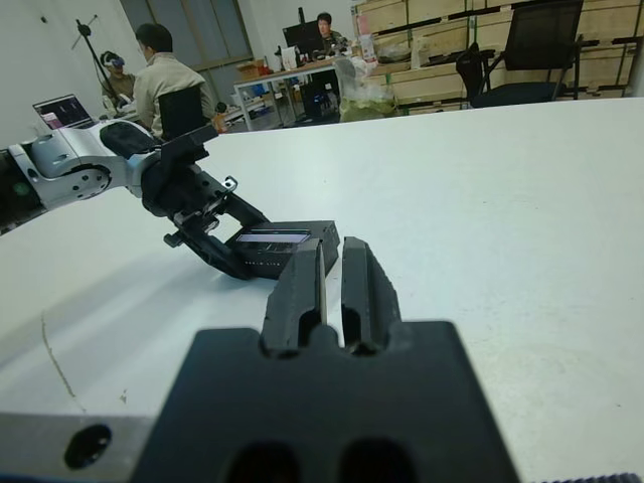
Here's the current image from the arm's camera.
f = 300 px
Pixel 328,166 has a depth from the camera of 527 mm.
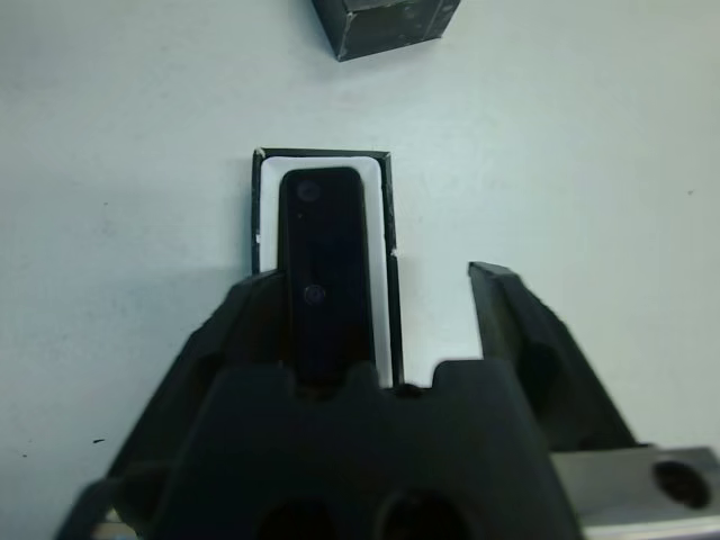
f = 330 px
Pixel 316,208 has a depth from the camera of 120 mm.
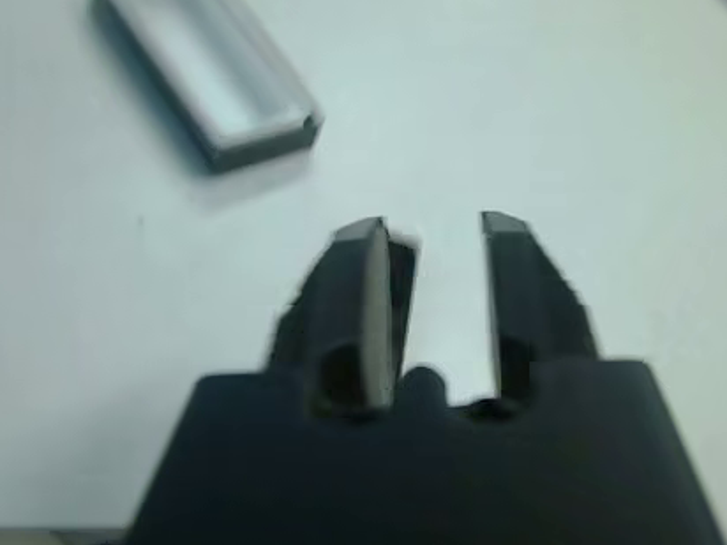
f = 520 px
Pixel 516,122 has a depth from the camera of 306 mm.
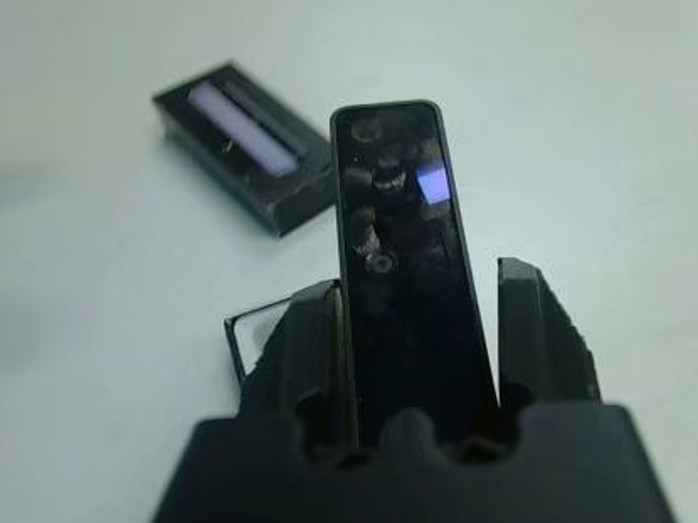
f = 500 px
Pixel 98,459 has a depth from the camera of 211 mm.
